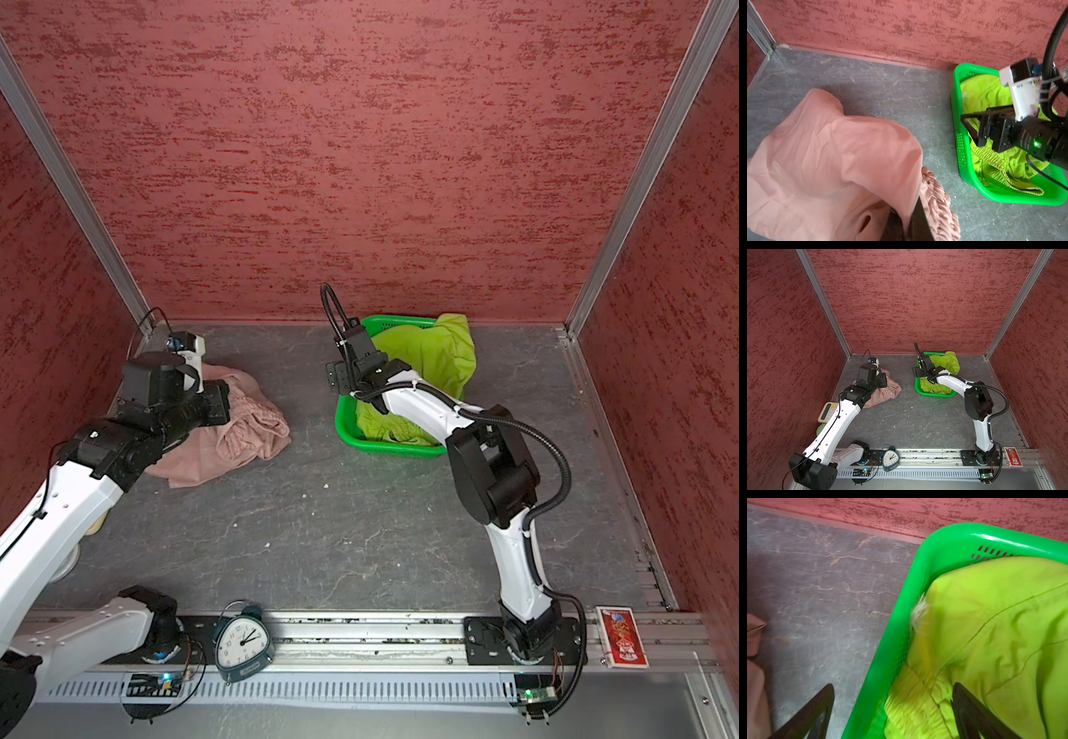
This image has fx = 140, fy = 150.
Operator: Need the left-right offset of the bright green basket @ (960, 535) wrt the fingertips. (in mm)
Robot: 90 right
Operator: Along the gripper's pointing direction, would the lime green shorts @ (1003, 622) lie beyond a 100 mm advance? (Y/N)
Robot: N.
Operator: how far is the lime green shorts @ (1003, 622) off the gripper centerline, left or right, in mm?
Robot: 139 right
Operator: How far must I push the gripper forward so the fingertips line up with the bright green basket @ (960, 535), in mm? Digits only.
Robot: 131
